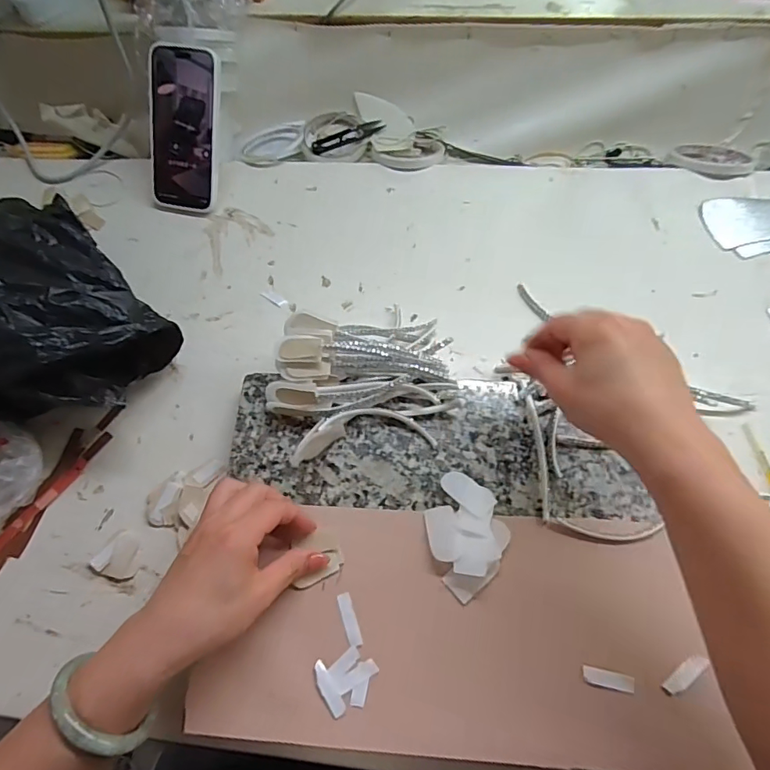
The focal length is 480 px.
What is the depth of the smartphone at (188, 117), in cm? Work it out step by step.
Opposite edges: (184, 44), (184, 212)
True size across the line of sight ≈ 19.2 cm
Apparent size = 212 - 44 = 168 px
Distance = focal length * true size / apparent size = 480 * 19.2 / 168 = 54.9 cm
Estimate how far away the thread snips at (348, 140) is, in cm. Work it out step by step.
Opposite edges: (311, 150), (385, 124)
True size across the line of sight ≈ 10.5 cm
Apparent size = sqrt((385 - 311)^2 + (150 - 124)^2) = 78 px
Distance = focal length * true size / apparent size = 480 * 10.5 / 78 = 64.6 cm
